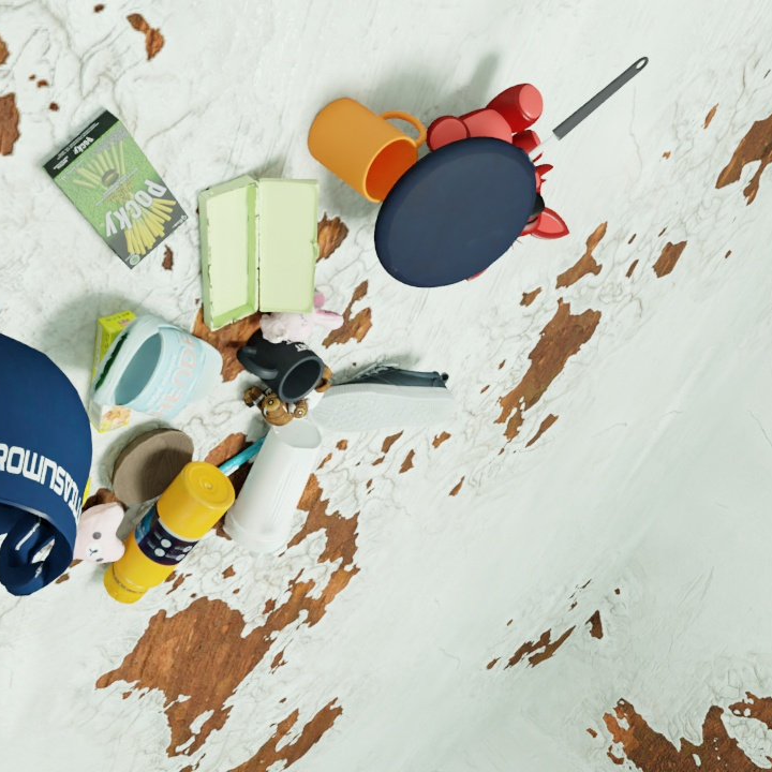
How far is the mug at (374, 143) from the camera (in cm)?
107.2
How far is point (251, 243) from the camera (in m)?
1.079
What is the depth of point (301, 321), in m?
1.186
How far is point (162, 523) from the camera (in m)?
1.244
